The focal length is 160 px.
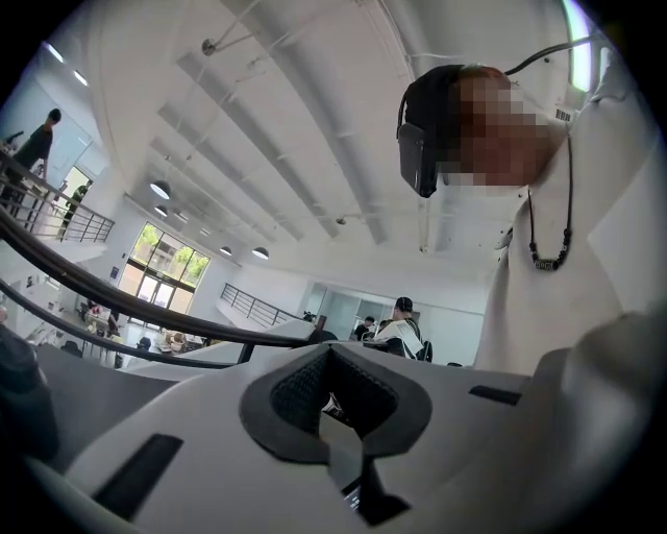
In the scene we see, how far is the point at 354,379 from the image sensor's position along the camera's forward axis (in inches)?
3.05

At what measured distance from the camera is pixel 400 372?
0.215 feet

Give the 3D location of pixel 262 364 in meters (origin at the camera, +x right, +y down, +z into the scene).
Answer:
(-0.038, 0.053, 0.072)

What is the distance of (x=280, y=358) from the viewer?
3.15 inches

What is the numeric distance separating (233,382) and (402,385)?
0.077 metres

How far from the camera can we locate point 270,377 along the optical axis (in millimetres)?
63

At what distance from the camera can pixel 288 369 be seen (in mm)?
70

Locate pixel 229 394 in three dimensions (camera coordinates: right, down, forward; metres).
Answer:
(-0.044, 0.054, 0.048)

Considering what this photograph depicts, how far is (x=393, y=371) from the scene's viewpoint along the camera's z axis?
0.067 metres

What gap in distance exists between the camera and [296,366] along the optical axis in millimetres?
74

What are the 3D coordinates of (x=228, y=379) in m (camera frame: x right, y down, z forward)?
(-0.050, 0.054, 0.057)

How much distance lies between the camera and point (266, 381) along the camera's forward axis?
0.060 m

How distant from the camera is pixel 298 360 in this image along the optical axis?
0.079 metres
